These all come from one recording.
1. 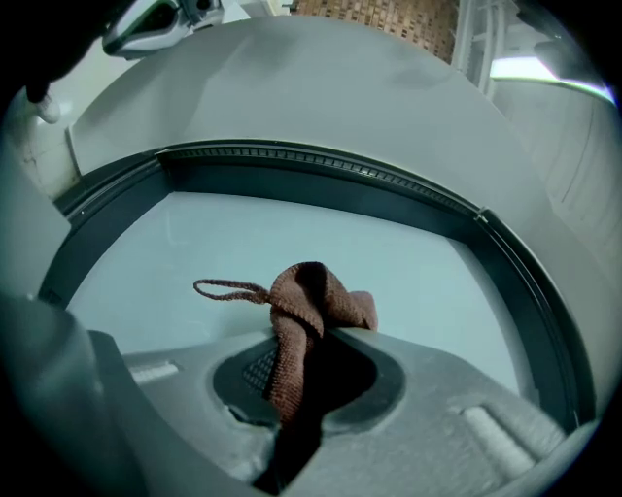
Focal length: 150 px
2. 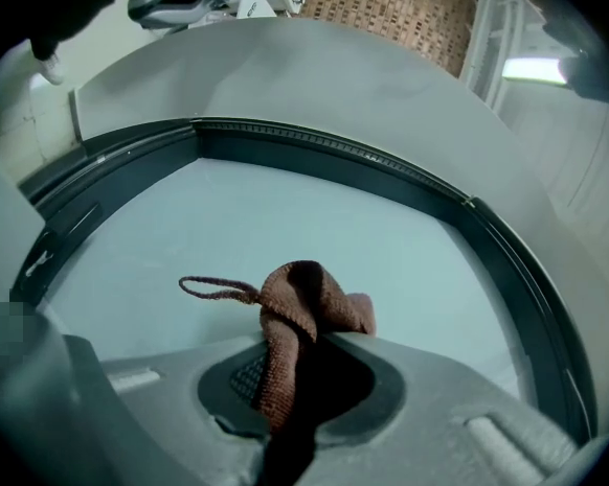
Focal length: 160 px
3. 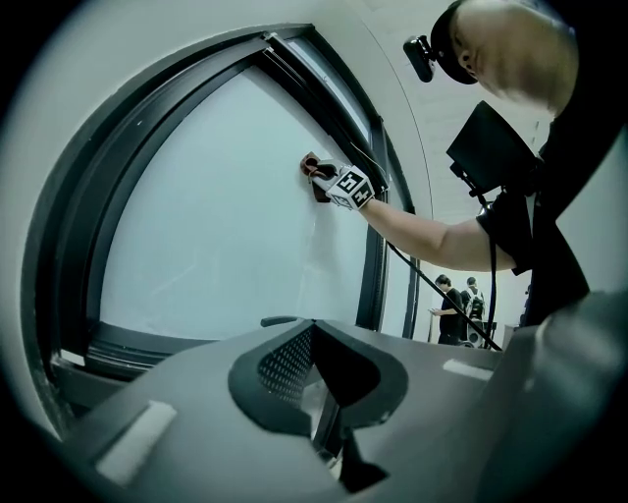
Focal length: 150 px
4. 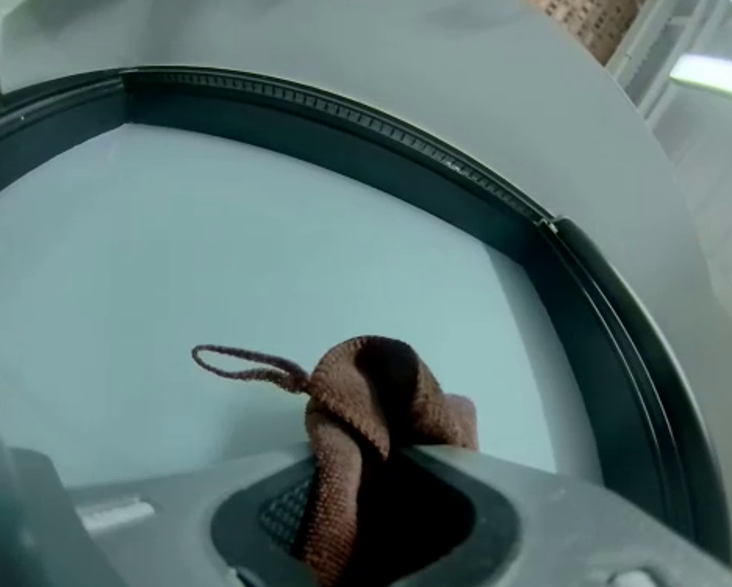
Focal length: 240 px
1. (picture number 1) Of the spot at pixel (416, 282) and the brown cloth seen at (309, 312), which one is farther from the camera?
the spot at pixel (416, 282)
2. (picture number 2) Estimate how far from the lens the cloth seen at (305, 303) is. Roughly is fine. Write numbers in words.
ten centimetres
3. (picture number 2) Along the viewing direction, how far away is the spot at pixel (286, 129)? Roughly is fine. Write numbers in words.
twenty-eight centimetres
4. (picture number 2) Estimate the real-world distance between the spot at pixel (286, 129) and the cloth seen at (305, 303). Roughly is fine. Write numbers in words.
thirty-three centimetres
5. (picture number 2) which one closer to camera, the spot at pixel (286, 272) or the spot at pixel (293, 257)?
the spot at pixel (286, 272)
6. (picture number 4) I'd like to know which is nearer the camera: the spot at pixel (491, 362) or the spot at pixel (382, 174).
the spot at pixel (491, 362)
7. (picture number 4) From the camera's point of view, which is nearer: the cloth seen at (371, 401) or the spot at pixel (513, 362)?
the cloth seen at (371, 401)
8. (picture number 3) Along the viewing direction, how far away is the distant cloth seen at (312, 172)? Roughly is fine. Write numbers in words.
forty centimetres
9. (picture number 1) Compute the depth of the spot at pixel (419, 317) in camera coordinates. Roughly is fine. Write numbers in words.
thirteen centimetres
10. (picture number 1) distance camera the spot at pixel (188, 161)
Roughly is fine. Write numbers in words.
twenty centimetres
